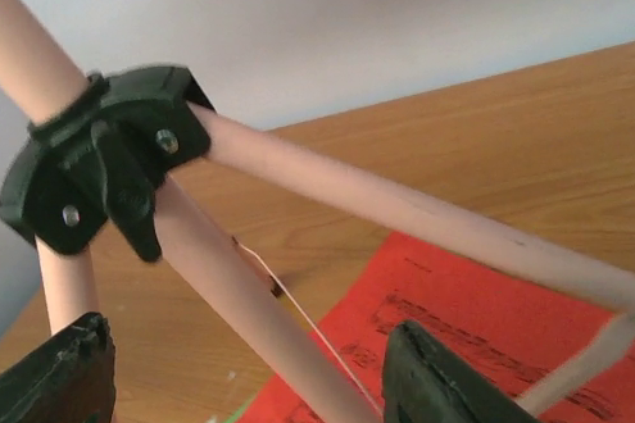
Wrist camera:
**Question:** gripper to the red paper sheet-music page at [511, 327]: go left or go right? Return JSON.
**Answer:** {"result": "right"}

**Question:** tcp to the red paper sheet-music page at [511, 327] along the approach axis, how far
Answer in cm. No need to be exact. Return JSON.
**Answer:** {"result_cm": 15}

